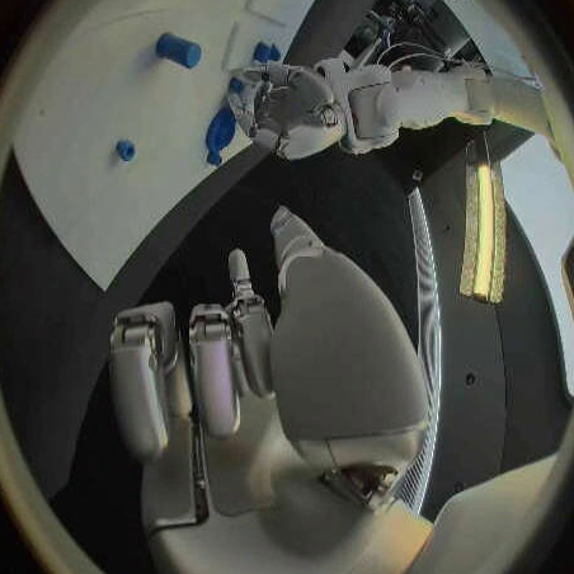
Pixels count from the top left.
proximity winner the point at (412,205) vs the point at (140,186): the point at (140,186)
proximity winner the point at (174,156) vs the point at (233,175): the point at (174,156)
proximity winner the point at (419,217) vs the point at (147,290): the point at (147,290)
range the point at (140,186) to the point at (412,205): 343.8 centimeters
